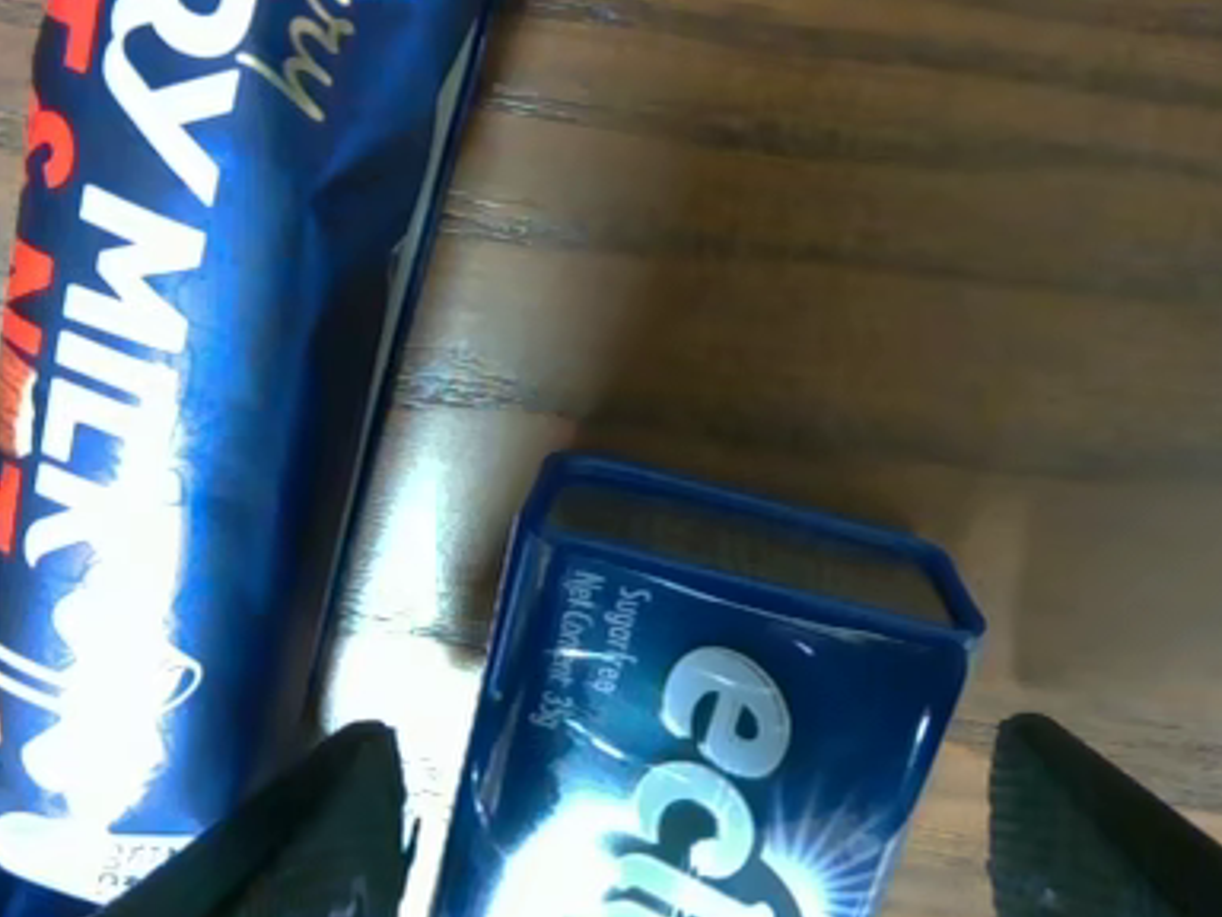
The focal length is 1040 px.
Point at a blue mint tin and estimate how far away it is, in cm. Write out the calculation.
Pixel: (736, 632)
Endpoints: (476, 718), (912, 811)
Apparent size = √((912 − 476)² + (811 − 718)²) = 446 px
Real size ≈ 3.6 cm
Distance = focal length × real size ÷ apparent size = 1040 × 3.6 ÷ 446 = 8.4 cm
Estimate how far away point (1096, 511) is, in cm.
10.0
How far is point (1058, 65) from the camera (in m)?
0.088
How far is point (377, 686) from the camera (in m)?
0.109
